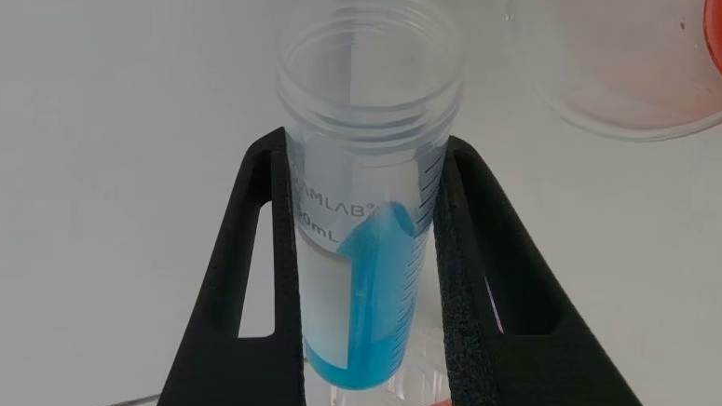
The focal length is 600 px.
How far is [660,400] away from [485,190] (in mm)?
204

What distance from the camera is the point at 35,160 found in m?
0.311

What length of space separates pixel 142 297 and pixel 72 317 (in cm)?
4.1

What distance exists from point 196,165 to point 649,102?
249 millimetres

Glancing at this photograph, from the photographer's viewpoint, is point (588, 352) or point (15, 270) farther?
point (15, 270)

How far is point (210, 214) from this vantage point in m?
0.377

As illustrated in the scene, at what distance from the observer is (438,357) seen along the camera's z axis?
1.074 ft

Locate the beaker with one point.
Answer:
(704, 0)

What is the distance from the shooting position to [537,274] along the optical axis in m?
0.093

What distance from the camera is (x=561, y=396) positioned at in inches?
2.88

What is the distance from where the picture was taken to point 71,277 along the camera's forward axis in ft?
1.087

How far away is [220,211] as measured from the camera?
380 millimetres

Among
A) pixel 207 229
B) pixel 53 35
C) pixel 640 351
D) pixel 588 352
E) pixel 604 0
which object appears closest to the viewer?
pixel 588 352

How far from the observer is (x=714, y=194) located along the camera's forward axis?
0.791ft

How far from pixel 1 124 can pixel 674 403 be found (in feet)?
1.123

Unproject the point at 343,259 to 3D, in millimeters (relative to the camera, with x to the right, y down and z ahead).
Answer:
(-4, 11, 124)

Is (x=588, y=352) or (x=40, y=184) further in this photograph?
(x=40, y=184)

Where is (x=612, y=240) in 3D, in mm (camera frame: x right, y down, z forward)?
(112, 17, 279)
